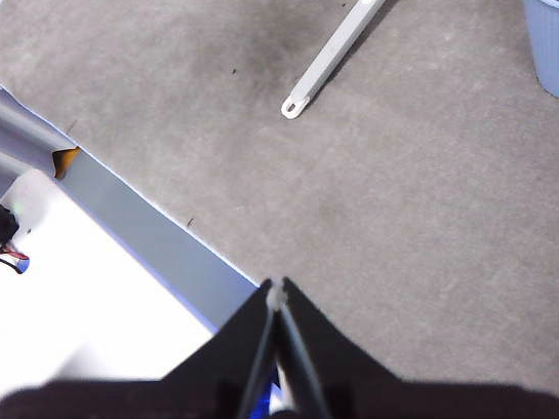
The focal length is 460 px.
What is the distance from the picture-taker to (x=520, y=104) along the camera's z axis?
0.331m

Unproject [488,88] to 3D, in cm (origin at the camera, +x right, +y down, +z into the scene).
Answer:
(15.5, -9.0, 34.4)

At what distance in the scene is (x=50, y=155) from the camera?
4.933ft

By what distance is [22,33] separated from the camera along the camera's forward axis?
2.096 ft

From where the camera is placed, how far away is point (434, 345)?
0.994 ft

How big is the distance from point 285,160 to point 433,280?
156mm

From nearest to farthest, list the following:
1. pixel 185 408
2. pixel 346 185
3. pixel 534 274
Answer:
pixel 185 408 → pixel 534 274 → pixel 346 185

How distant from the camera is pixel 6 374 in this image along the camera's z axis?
441 mm

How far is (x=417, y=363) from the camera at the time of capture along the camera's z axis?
0.304 metres

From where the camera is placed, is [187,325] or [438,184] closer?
[438,184]

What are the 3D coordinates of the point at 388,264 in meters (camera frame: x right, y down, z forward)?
(0.078, 0.039, 0.332)

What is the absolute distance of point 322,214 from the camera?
365 millimetres

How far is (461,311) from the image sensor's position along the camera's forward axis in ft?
0.994

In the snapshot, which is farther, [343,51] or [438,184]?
[343,51]

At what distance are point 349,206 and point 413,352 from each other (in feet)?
0.374

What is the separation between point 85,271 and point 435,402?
43.7cm

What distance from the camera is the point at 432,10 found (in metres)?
0.386

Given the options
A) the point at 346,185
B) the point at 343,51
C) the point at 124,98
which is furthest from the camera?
the point at 124,98

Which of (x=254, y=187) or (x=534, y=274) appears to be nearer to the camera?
(x=534, y=274)

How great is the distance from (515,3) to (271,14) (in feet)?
0.718

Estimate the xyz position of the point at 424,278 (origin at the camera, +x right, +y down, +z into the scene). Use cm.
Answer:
(9.9, 4.7, 31.9)

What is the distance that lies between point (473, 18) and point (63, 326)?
17.47 inches

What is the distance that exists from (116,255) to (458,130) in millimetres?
316
